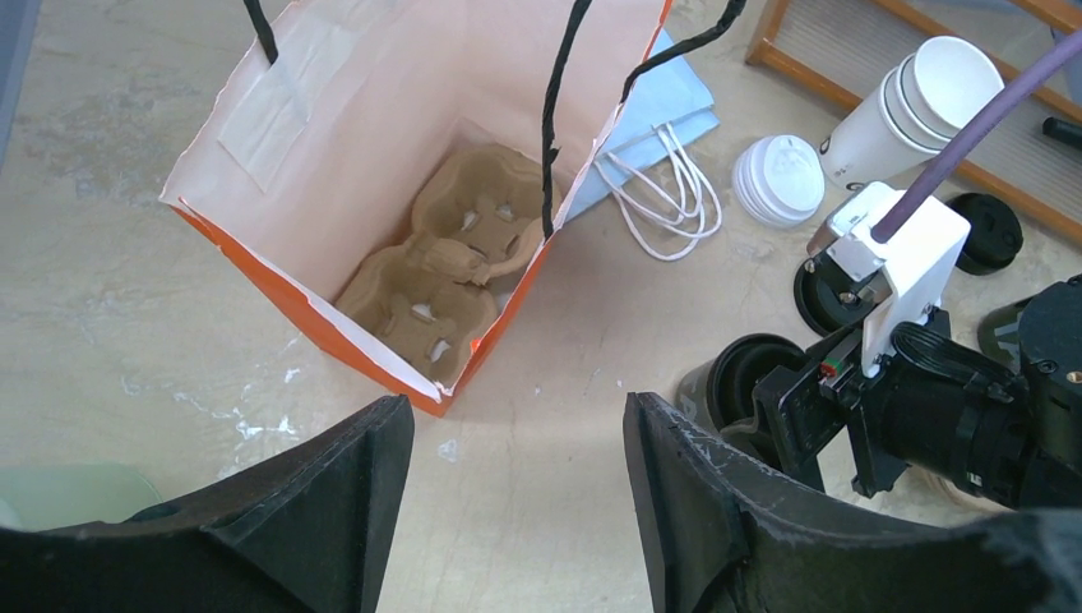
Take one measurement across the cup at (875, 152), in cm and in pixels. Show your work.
Actual span: about 6.9 cm
Endpoints: (850, 114), (890, 176)
Apparent span = sqrt((890 - 850)^2 + (176 - 114)^2) = 74 px
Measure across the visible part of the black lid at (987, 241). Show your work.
Actual span: about 8.1 cm
Endpoints: (981, 195), (992, 270)
Apparent span = sqrt((992 - 981)^2 + (270 - 195)^2) = 76 px
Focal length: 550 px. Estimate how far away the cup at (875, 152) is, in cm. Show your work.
Depth = focal length * actual span / apparent span = 550 * 6.9 / 74 = 51.3 cm
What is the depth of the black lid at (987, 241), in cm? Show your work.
Depth = focal length * actual span / apparent span = 550 * 8.1 / 76 = 58.6 cm
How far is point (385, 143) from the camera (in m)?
0.340
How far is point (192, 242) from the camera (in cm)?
42.6
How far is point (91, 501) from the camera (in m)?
0.363
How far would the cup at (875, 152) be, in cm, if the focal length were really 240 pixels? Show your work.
Depth = focal length * actual span / apparent span = 240 * 6.9 / 74 = 22.4 cm
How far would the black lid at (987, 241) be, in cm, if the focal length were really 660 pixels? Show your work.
Depth = focal length * actual span / apparent span = 660 * 8.1 / 76 = 70.3 cm
